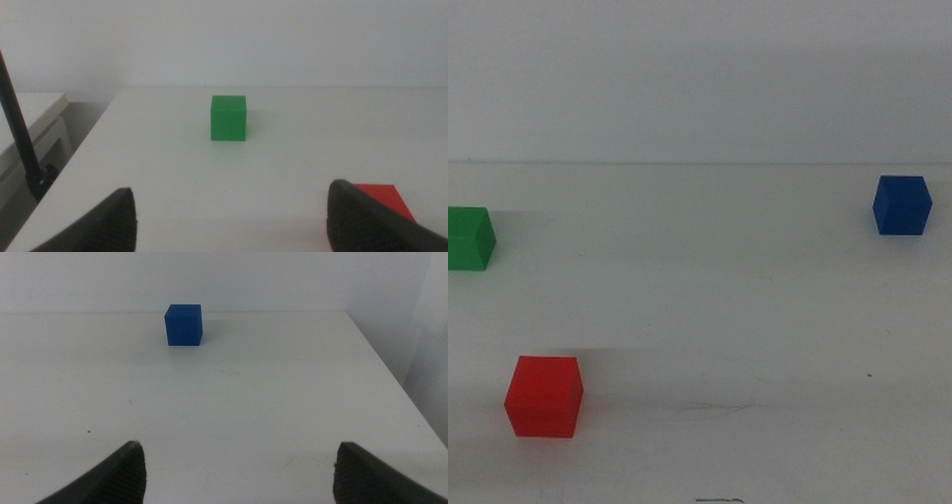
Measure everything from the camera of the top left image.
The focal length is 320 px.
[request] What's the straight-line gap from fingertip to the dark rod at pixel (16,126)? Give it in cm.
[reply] 40.5 centimetres
